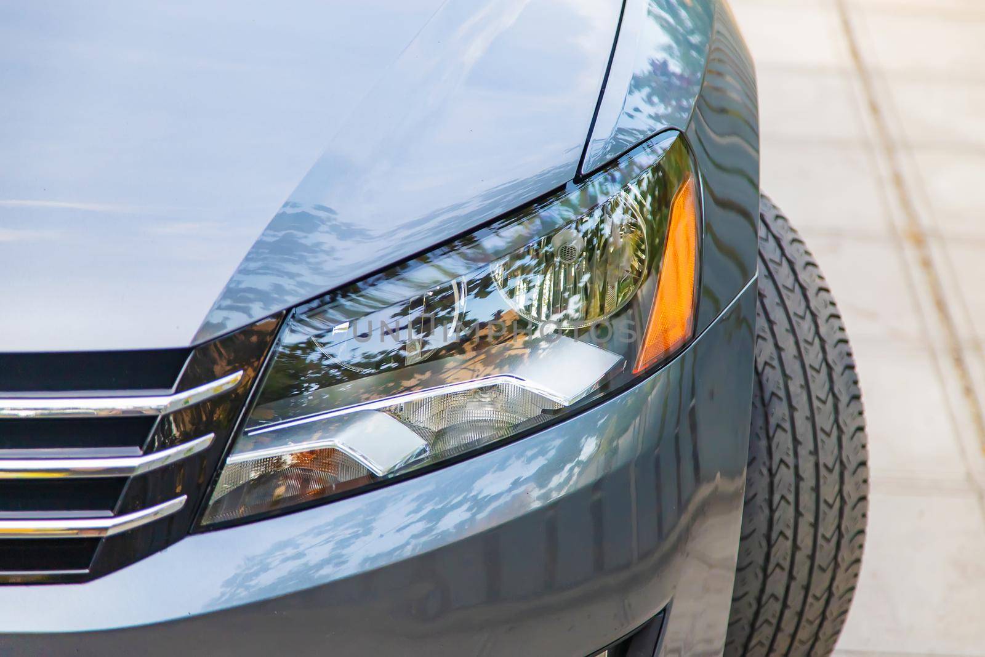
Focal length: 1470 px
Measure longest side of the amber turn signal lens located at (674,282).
0.18 m.
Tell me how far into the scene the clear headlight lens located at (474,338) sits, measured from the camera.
1.36 m.
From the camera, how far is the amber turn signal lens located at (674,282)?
1.43 m.
